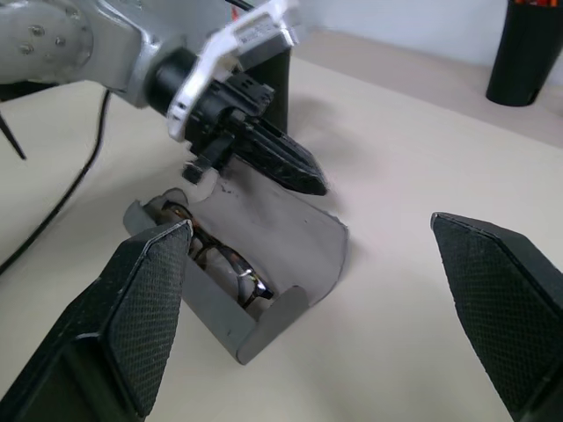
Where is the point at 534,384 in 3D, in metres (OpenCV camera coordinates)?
(0.046, 0.031, 0.062)

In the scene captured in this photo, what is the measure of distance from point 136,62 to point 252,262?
0.163 meters

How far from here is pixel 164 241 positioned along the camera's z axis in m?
0.082

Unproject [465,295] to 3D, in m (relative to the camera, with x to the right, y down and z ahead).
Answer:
(0.045, 0.021, 0.084)

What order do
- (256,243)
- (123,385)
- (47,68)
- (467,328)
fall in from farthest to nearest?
1. (256,243)
2. (47,68)
3. (467,328)
4. (123,385)

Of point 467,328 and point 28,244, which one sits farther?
point 28,244

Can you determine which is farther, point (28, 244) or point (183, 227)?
point (28, 244)

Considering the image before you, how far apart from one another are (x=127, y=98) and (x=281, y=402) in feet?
0.755

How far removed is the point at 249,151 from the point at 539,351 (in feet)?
0.705

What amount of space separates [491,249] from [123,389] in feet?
0.256

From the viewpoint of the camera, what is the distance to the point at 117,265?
0.069 metres

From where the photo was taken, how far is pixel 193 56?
25.4 centimetres

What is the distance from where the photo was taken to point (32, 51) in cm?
20.1

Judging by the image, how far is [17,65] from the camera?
0.662 feet

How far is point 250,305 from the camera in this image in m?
0.214

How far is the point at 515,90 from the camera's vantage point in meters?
0.446

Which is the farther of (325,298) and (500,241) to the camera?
(325,298)

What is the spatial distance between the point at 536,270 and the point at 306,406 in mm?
151

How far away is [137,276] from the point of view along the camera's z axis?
0.067 m

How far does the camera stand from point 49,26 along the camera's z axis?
0.200m

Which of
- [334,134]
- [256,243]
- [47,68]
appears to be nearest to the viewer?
[47,68]

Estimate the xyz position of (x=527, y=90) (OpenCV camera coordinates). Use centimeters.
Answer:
(32.0, -15.5, 44.3)

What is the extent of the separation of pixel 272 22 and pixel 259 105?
0.187 ft
